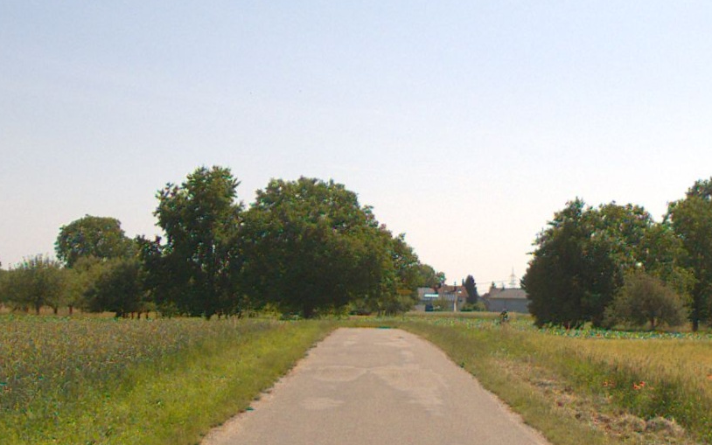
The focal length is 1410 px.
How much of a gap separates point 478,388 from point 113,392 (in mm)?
8048

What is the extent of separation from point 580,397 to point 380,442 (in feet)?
23.4

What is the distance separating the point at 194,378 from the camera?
2245cm

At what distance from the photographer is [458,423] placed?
691 inches

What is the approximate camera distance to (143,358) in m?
22.4

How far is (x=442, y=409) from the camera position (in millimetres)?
19419

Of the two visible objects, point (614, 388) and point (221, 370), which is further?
point (221, 370)

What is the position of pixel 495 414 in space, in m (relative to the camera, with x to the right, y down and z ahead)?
(1.91, 2.51, 19.20)

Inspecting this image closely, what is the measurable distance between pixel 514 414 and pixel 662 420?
3.82 meters

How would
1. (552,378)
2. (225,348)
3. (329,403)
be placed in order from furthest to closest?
(225,348) > (552,378) > (329,403)

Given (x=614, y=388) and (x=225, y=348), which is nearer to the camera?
(x=614, y=388)

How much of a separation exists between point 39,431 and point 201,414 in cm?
285

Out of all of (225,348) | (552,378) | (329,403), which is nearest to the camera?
(329,403)

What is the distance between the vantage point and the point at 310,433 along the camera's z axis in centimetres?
1594

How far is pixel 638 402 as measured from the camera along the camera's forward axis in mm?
18368

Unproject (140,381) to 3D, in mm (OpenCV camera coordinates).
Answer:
(-3050, 2156, 19969)

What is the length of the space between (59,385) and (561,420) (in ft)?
20.3

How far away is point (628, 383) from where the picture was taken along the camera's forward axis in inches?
811

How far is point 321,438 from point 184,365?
10012mm

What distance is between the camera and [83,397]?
18.4 meters

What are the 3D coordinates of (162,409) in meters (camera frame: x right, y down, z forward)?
(-2.42, 2.24, 17.66)

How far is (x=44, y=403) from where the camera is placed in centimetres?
1484
